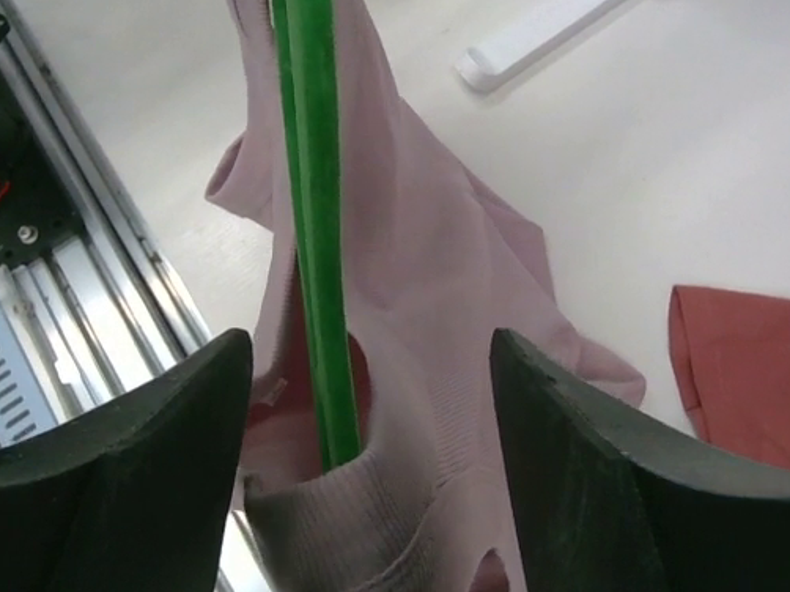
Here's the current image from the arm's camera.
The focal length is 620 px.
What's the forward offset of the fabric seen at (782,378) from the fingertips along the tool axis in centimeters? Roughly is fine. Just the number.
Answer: 11
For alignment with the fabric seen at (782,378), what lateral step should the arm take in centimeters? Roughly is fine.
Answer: 25 right
